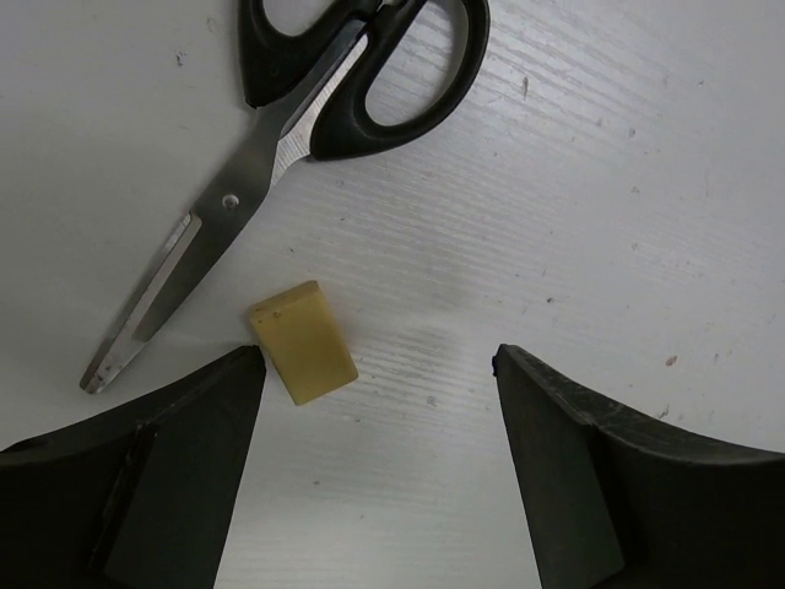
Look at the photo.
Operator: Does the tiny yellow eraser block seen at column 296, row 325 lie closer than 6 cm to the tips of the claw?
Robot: Yes
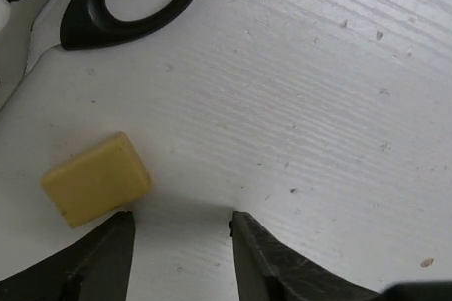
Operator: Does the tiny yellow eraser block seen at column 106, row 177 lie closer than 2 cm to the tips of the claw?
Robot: No
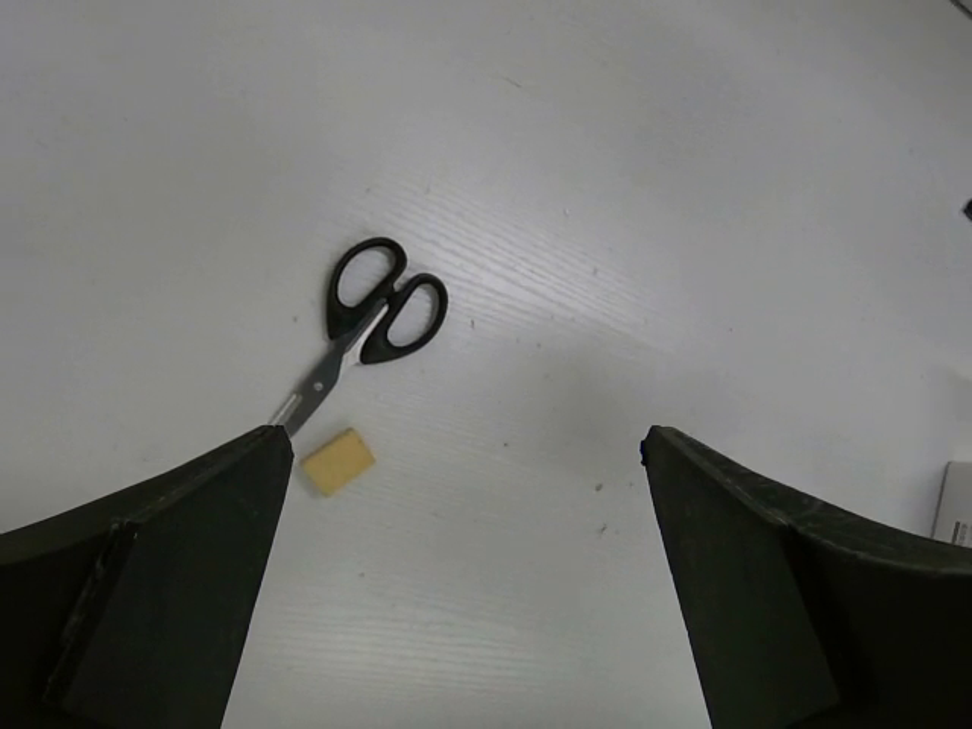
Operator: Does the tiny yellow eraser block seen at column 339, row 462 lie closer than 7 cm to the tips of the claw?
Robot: No
